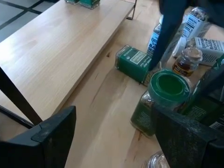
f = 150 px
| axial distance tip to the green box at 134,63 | 18.5 centimeters |
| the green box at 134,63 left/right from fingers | 5.7 centimeters right |
